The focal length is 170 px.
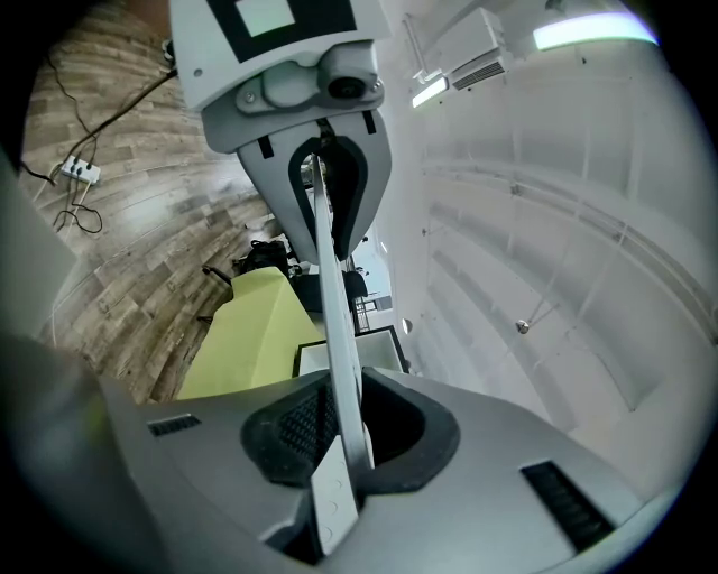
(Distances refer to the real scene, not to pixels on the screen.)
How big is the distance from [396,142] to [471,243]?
2.80 m

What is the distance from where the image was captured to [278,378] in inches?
22.22

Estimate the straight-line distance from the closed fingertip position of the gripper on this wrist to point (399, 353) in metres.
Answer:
0.60

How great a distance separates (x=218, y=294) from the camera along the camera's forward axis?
1120 mm

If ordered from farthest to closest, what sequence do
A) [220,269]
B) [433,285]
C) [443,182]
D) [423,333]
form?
[423,333] → [433,285] → [443,182] → [220,269]

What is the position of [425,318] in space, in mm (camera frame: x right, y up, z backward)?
(2189, -1114, -5158)

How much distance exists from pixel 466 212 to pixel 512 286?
1603mm

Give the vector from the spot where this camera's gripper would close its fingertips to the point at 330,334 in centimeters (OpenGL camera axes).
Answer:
(-0.8, 2.5, 1.3)

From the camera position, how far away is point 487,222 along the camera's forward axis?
2419 mm

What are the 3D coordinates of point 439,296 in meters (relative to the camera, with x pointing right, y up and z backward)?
(2.289, -0.346, -4.472)

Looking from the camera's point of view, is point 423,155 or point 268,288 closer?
point 268,288

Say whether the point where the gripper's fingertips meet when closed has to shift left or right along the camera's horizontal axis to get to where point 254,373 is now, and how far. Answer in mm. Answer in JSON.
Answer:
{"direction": "left", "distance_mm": 315}

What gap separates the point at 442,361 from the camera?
4.25m

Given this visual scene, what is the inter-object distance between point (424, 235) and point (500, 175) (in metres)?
2.44

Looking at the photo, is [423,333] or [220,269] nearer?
[220,269]

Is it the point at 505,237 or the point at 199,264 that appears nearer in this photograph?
the point at 199,264

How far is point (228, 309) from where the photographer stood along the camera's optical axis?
72.9 centimetres

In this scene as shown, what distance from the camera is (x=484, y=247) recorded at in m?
2.68

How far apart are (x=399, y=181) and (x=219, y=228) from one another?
3836 millimetres

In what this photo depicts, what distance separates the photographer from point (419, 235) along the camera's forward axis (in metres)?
4.17

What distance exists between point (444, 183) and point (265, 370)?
411.7cm

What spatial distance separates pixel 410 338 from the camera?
5.07m

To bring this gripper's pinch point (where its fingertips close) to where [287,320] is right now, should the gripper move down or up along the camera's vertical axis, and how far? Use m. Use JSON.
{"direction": "down", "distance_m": 0.119}

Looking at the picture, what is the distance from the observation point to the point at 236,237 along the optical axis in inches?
58.15

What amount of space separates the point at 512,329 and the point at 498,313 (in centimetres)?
39.7

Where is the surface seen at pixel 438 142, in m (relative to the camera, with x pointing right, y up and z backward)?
(1.639, 2.867, -2.669)

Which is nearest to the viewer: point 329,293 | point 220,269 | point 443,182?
point 329,293
